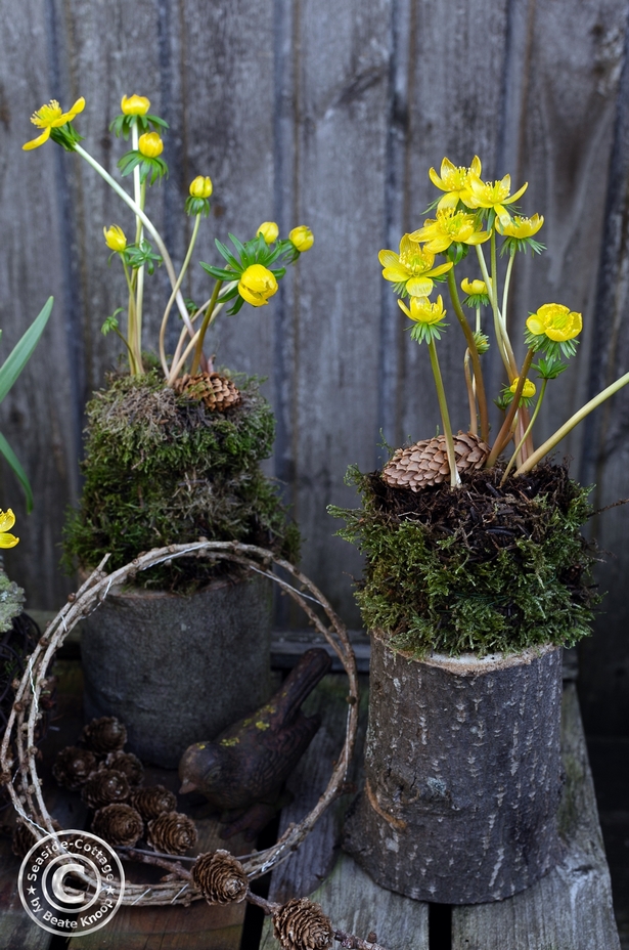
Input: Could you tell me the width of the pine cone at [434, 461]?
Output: around 1.8 cm
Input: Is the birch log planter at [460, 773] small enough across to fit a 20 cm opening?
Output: yes
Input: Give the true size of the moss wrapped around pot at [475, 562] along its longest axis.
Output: around 10.2 cm
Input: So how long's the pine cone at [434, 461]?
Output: around 4.4 cm
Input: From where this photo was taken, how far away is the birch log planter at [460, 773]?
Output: around 53.5 cm
